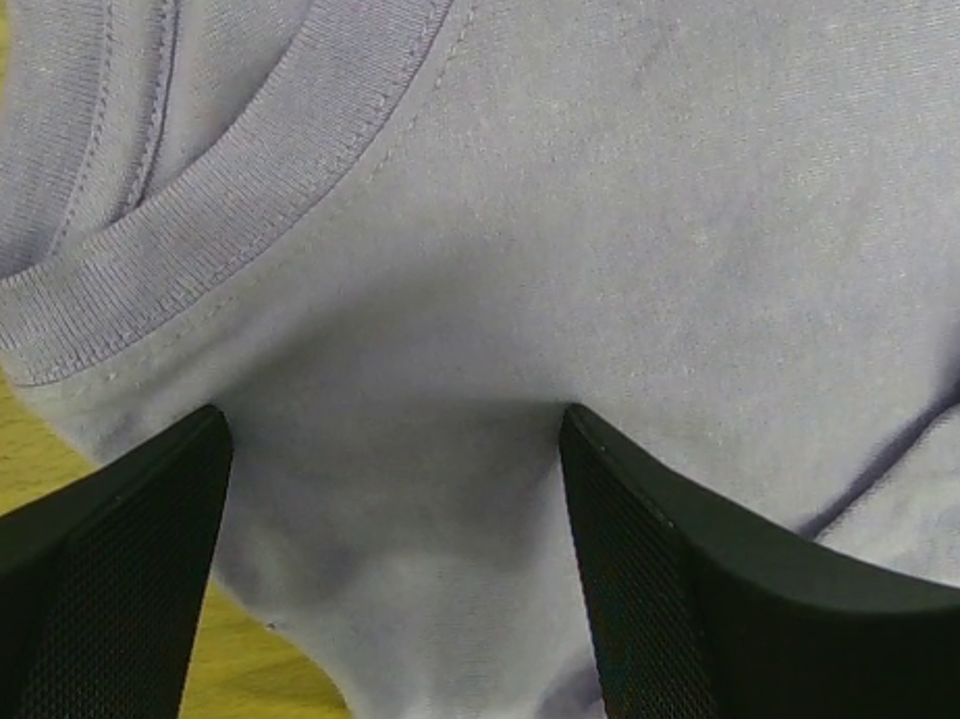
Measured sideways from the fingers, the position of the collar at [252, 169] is 2 centimeters to the left.
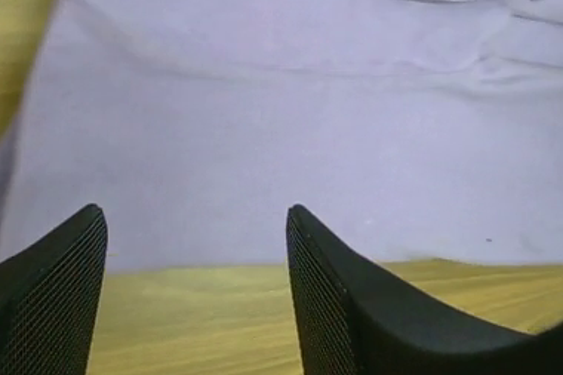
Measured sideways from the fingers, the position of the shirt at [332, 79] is 6 centimeters to the right.
